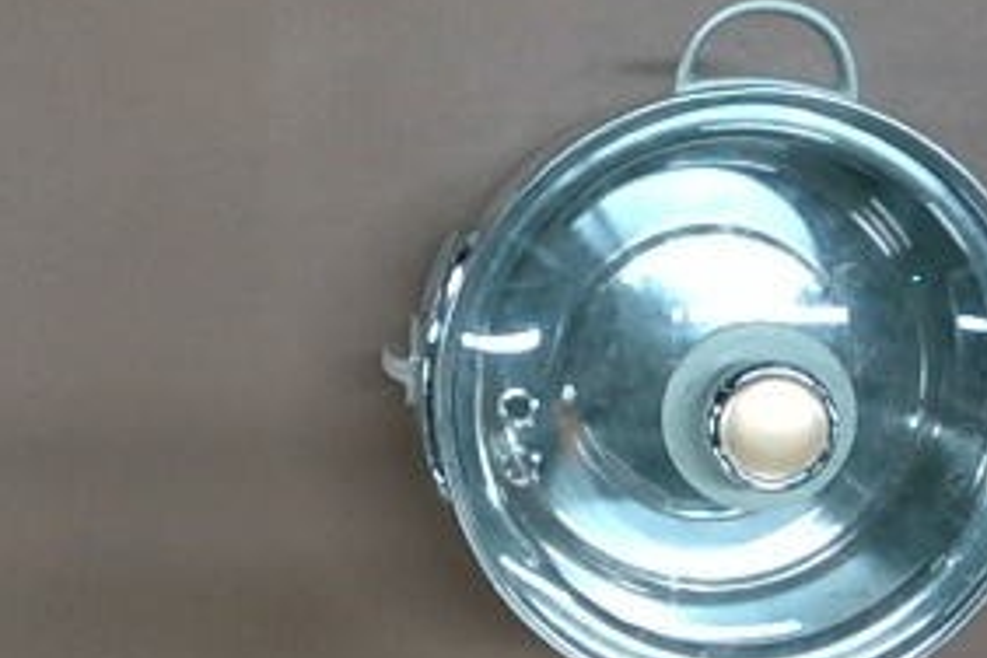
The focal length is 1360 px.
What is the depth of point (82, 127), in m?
0.641
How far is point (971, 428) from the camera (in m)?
0.564
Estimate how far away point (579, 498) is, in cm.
59.7
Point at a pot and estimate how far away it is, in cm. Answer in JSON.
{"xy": [743, 414], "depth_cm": 47.2}
